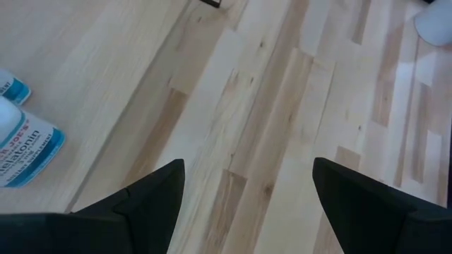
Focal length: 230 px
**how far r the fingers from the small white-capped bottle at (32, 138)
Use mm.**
134 mm.

